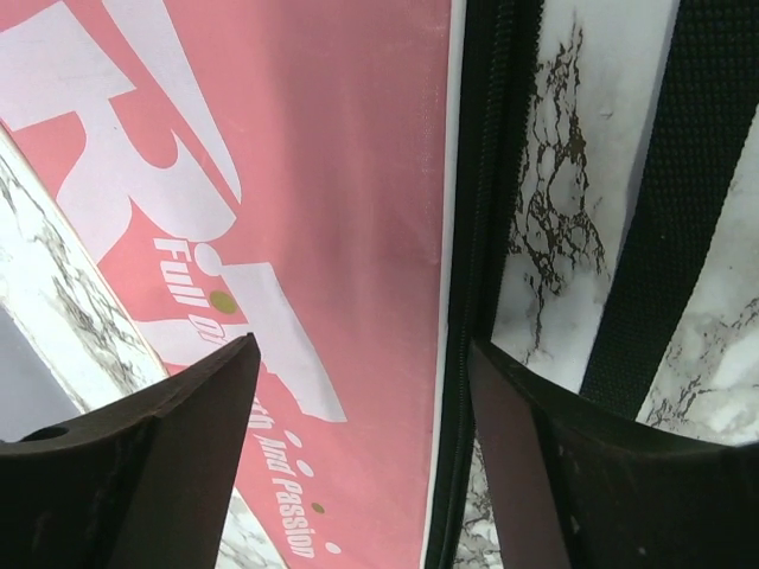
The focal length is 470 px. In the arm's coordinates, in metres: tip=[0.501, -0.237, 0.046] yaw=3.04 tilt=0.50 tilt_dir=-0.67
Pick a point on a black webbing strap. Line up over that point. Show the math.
Black webbing strap: pixel (709, 88)
Spot straight below the gripper: (378, 327)
Error right in the picture ≈ 0.072 m
Error up in the picture ≈ 0.080 m
Picture right, in the arm's axes = (cos(yaw), sin(yaw)) = (cos(3.04), sin(3.04)) = (-0.995, 0.101)
Picture up, in the arm's axes = (-sin(yaw), cos(yaw)) = (-0.101, -0.995)
Move = error right × picture right + error up × picture up = 0.072 × (-0.995, 0.101) + 0.080 × (-0.101, -0.995) = (-0.080, -0.072) m
New position = tip + move = (0.501, -0.237) + (-0.080, -0.072) = (0.421, -0.309) m
Length of the move = √((-0.080)² + (-0.072)²) = 0.108 m
Lined up already (within 0.02 m)? 0.108 ≥ 0.02, so no
